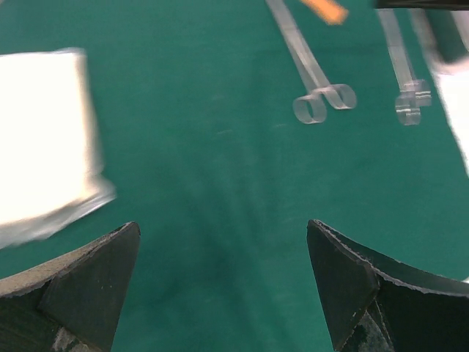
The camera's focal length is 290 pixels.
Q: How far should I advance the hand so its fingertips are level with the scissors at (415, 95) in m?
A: 0.216m
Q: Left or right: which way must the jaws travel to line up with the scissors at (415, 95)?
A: right
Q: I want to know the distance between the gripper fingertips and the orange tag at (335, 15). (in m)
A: 0.288m
